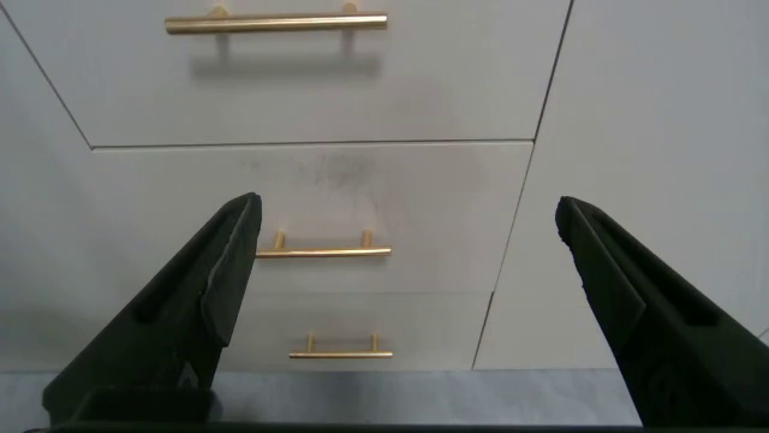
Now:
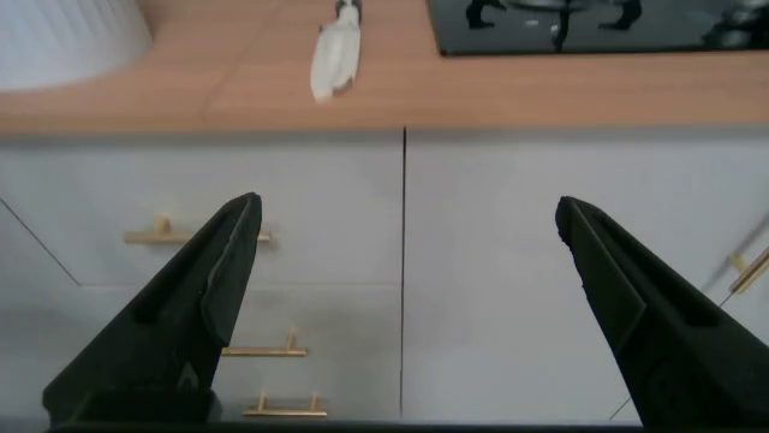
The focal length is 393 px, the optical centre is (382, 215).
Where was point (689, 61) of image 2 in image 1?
out of view
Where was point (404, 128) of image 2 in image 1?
out of view
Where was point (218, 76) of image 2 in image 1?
out of view
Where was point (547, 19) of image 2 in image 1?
out of view
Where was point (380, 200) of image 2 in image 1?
out of view
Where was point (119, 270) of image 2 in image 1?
[130, 134]
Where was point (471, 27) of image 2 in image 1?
out of view
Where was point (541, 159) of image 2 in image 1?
out of view
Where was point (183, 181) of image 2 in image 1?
out of view
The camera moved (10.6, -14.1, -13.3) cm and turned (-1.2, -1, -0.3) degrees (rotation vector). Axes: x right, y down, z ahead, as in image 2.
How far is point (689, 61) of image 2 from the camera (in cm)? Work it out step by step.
Same point in image 1: out of view, so can't triangulate
Estimated depth ≈ 34.9 cm
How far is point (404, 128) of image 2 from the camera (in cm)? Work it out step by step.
Same point in image 1: out of view, so can't triangulate
Estimated depth ≈ 31.9 cm
